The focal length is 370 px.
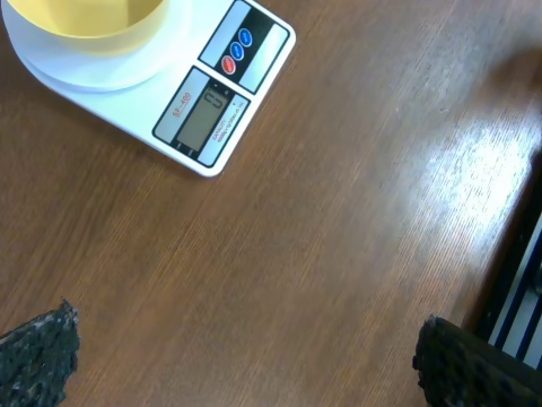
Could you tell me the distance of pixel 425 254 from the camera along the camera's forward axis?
327 millimetres

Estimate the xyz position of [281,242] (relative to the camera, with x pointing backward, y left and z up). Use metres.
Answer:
(-0.310, -0.009, -0.033)

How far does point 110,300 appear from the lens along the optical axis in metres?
0.285

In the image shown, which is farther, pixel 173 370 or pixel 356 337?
pixel 356 337

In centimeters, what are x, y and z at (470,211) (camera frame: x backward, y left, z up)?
(-33.9, -18.0, -0.8)

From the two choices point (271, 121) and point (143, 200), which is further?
point (271, 121)

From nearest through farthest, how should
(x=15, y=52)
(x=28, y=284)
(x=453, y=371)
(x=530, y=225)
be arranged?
(x=453, y=371) < (x=28, y=284) < (x=15, y=52) < (x=530, y=225)

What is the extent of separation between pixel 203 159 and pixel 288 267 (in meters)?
0.113

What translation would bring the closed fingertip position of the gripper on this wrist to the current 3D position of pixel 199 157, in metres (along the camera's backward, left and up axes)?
(-0.197, 0.052, 0.070)

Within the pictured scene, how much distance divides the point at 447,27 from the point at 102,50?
0.315 metres

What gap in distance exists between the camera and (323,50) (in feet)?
1.108

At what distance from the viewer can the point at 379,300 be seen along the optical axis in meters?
0.317

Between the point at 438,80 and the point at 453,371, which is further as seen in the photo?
the point at 438,80

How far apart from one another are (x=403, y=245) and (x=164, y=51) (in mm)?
256

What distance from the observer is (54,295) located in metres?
0.280

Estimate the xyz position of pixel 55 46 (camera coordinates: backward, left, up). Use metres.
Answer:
(-0.267, 0.162, 0.118)

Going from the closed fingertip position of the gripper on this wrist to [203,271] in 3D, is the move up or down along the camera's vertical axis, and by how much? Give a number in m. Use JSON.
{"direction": "down", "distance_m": 0.022}

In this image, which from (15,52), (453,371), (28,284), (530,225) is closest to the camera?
(453,371)

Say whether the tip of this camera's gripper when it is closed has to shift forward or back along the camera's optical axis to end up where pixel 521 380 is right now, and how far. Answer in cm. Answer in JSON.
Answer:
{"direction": "back", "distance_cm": 2.9}

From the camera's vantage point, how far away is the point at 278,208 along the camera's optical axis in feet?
1.029

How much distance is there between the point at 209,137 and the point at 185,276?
11.4 cm

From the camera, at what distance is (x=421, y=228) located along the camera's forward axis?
0.330m

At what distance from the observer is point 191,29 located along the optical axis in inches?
11.71

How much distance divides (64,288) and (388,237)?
0.272 meters

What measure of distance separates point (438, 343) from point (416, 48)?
1.086ft

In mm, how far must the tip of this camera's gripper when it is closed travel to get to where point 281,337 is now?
220

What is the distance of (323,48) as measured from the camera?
0.338 meters
